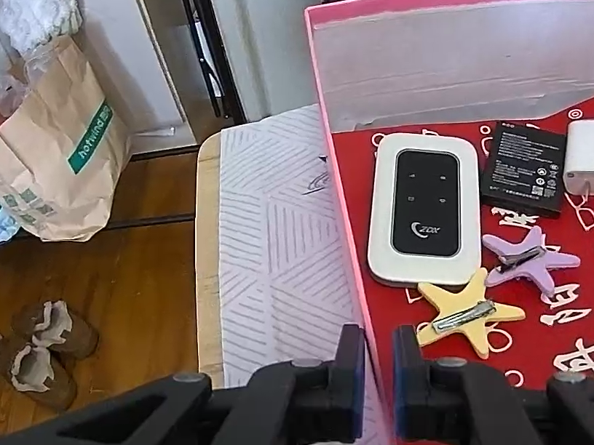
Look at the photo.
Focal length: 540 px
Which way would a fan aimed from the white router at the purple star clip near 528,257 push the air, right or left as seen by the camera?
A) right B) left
A)
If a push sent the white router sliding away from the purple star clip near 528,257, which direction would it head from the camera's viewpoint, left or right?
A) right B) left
B)
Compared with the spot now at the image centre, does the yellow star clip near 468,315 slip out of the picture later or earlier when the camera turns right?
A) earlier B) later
B)
